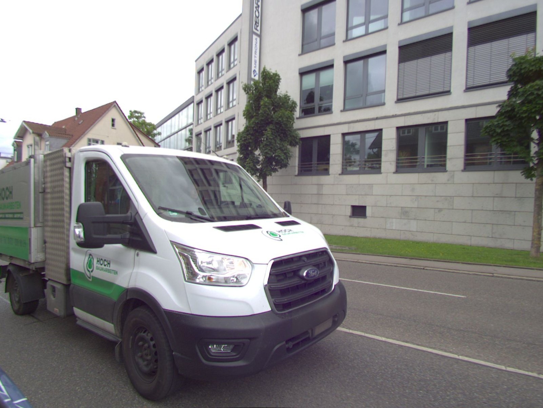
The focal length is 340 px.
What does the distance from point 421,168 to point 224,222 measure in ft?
51.8

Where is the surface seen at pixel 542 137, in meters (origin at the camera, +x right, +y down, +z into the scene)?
(8.00, -1.92, 10.29)

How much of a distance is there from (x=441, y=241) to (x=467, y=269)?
5264 millimetres

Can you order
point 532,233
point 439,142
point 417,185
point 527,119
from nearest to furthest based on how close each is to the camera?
point 527,119, point 532,233, point 417,185, point 439,142

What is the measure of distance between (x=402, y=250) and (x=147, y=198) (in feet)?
32.7

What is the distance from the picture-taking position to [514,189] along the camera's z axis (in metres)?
12.7

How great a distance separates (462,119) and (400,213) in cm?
434

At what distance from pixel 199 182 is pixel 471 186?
1242 centimetres

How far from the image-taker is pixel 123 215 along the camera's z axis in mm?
3413

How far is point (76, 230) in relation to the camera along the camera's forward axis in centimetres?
357

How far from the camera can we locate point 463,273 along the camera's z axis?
8.67 metres

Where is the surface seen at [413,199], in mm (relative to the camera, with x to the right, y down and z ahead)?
(6097, -199, 14884)

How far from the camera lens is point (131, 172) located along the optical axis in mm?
4188

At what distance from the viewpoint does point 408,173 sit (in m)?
15.1

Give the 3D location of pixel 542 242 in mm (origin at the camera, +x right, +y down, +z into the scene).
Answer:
(9442, 1304, 12169)

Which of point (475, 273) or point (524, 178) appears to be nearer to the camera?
point (475, 273)

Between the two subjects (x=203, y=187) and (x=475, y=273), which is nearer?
(x=203, y=187)

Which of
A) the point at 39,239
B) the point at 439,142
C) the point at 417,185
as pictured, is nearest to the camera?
the point at 39,239

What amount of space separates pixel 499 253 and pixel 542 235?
6.88 feet

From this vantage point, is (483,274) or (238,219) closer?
(238,219)

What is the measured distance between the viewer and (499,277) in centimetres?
818

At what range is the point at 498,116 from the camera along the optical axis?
13.0 meters

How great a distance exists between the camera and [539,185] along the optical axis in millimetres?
10406
